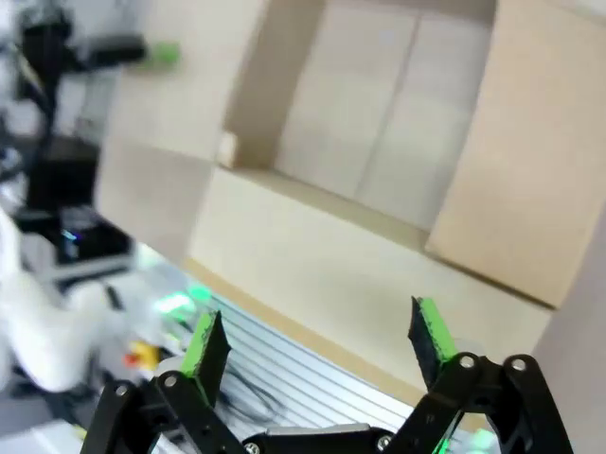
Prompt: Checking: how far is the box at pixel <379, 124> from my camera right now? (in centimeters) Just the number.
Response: 36.3

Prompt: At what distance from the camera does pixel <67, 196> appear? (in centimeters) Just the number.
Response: 139.9

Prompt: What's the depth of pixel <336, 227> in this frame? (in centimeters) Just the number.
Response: 28.8

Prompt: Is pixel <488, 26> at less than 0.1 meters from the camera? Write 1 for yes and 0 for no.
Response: 0

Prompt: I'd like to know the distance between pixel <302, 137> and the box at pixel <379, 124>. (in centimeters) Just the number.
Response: 9.6

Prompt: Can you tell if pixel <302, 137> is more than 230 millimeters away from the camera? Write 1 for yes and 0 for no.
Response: 1

